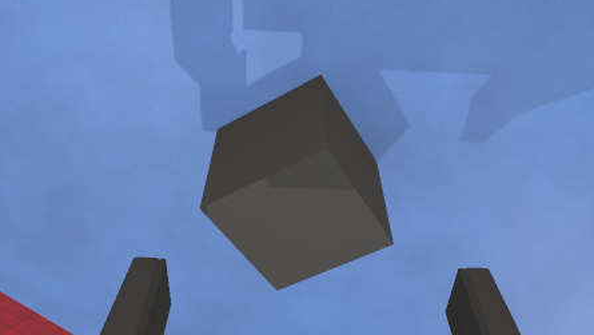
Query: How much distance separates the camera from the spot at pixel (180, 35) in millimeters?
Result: 169 mm
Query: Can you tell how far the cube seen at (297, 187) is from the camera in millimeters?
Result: 152 mm
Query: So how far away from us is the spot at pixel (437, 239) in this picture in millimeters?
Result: 226 mm
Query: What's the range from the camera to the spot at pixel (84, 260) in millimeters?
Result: 234 mm
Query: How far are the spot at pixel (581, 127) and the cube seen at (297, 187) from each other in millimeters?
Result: 112 mm
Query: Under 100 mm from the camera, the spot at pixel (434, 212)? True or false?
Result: false
